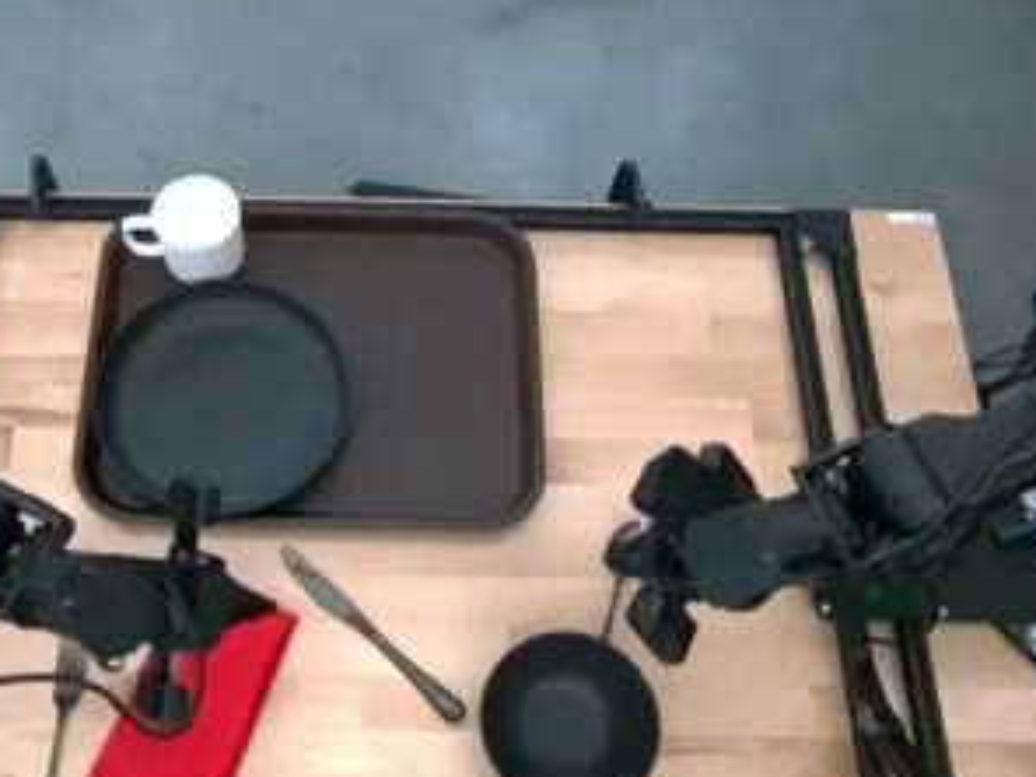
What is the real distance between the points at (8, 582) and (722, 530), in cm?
45.8
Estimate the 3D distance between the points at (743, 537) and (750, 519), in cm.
1.3
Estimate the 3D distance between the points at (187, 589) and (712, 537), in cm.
34.9
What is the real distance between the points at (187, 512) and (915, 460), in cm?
49.1
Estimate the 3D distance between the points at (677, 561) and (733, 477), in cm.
9.0
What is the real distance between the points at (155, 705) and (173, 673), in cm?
3.1
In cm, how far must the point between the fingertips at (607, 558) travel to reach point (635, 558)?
4.8
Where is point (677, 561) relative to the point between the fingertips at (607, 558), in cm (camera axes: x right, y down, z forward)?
3.2, -1.0, -8.5
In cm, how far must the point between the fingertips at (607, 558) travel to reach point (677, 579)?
9.4
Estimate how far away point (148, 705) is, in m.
0.817
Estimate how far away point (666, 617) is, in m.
0.776
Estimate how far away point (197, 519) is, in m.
0.813
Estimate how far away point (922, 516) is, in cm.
68.0
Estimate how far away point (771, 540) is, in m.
0.678
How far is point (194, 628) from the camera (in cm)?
75.4
